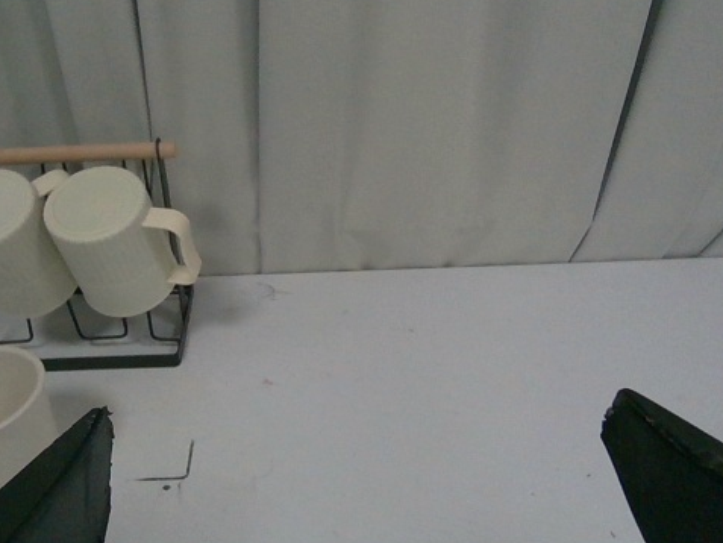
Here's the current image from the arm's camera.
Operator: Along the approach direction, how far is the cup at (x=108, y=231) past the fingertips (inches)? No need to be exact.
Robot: 12in.
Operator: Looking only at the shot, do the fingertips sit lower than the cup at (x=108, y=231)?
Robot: Yes.
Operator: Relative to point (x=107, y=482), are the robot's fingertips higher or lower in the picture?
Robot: Higher.
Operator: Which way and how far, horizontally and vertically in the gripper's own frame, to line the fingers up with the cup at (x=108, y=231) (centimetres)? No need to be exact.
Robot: 13cm left / 11cm down.
